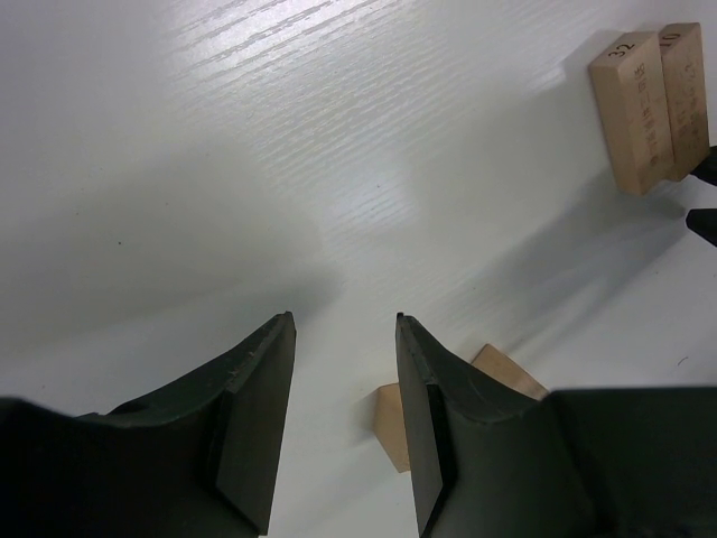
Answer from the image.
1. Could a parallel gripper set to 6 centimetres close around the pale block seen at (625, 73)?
Yes
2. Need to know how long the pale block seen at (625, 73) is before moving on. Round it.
8 centimetres
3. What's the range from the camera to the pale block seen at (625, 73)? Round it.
19 centimetres
